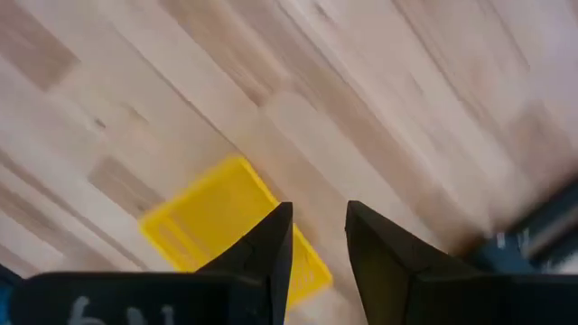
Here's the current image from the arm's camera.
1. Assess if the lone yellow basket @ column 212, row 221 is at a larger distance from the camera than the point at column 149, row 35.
Yes.
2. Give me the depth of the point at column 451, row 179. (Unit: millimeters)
The depth is 327 millimeters.
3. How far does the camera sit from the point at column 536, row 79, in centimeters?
29.7 centimeters, roughly.
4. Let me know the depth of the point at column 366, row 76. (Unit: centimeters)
The point at column 366, row 76 sits about 28.3 centimeters away.
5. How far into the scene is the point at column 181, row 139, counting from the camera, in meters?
About 0.289 meters.
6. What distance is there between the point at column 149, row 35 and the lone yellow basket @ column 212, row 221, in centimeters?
Estimated: 19.3 centimeters.
